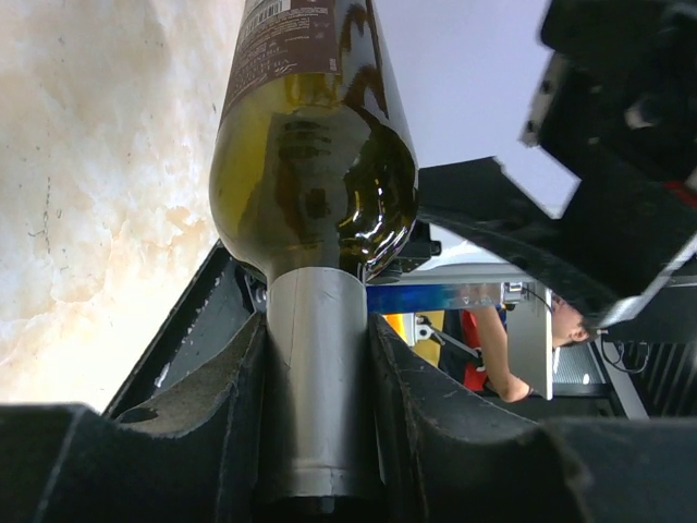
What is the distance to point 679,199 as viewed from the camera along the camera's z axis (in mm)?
174

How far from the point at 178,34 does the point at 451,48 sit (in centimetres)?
44.9

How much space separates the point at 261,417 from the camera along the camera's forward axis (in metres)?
0.090

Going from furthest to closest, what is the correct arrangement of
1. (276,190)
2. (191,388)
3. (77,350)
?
(77,350) → (276,190) → (191,388)

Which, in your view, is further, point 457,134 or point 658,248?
point 457,134

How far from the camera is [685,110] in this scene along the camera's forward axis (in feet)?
0.578

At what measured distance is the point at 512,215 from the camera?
0.719 ft

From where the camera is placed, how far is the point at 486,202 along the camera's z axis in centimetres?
22.4

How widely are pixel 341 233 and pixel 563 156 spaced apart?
0.477 feet

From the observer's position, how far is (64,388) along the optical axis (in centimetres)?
19.7

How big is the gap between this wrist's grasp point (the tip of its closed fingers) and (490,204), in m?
0.115

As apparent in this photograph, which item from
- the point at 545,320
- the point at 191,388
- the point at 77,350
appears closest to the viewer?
the point at 191,388

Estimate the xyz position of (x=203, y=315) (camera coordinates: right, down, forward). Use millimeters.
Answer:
(-102, 38, 324)

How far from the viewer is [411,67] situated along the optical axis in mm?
668

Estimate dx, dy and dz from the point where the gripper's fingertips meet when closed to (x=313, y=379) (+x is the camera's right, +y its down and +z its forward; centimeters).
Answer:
(0.1, 0.8, -4.2)

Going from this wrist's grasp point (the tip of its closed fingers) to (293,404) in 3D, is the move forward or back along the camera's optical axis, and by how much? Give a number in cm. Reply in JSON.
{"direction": "back", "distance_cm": 4.5}

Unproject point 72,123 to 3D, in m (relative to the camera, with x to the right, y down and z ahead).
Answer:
(-0.127, -0.063, 0.207)

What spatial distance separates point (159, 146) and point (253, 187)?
172 mm

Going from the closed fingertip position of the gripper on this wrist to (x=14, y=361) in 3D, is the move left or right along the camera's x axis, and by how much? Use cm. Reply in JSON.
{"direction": "left", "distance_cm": 11.9}

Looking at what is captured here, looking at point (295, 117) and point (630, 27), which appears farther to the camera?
point (630, 27)

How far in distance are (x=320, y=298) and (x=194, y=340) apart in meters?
0.217

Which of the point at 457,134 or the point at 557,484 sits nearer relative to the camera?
the point at 557,484

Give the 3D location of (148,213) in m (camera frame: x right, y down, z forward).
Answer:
(-0.117, -0.028, 0.266)

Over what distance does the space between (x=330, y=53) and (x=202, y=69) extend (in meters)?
0.212

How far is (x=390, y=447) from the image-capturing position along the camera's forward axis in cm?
8.0

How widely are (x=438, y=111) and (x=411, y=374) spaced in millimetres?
662

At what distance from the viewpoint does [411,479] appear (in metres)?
0.067
